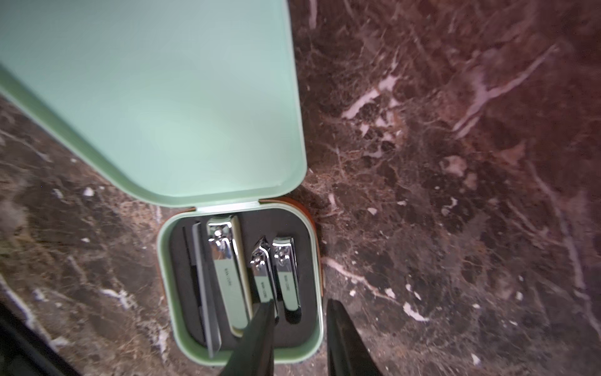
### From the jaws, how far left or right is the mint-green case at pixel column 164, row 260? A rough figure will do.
left 9cm

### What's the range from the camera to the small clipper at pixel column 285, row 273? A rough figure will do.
around 14cm

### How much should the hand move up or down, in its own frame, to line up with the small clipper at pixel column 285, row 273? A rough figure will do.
down 2cm

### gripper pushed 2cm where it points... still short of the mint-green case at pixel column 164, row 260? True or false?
true

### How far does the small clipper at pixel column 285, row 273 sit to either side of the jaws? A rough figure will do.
left 1cm

